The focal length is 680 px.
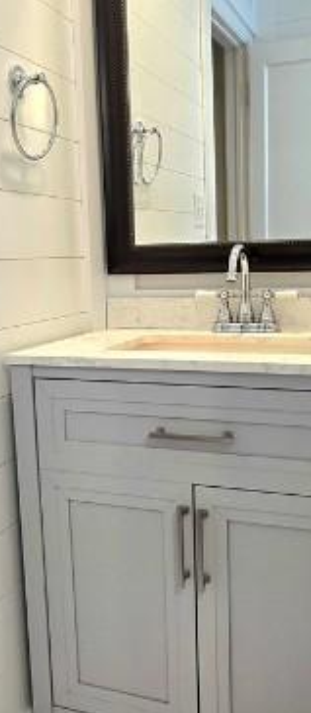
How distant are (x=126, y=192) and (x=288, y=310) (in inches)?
21.2

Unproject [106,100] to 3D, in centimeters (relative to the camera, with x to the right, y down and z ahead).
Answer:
(-13, -67, 182)

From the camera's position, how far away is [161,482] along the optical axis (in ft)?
4.49

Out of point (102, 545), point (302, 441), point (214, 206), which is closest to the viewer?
point (302, 441)

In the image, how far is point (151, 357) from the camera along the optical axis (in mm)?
1331

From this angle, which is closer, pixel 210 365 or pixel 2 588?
pixel 210 365

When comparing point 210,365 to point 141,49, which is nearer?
point 210,365

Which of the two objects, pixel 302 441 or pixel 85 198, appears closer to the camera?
pixel 302 441

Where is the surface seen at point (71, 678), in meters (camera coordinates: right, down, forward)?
(-0.19, 0.73, 1.53)

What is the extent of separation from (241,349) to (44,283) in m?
0.50

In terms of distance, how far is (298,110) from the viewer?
5.39 ft

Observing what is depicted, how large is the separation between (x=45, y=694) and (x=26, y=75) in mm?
1398

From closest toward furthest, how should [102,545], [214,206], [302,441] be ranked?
1. [302,441]
2. [102,545]
3. [214,206]

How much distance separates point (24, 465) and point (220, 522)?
456 millimetres

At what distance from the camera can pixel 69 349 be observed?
1513 mm

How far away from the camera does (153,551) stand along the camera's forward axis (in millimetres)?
1400

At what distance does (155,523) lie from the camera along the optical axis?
1389mm

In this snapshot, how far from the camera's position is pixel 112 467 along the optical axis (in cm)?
141

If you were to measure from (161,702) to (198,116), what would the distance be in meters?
1.40

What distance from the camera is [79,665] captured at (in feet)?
4.98

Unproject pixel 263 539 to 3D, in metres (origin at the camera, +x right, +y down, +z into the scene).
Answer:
(0.21, 0.35, 1.30)

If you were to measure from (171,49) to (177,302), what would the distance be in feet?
2.13

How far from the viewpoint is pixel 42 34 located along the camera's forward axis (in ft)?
5.35
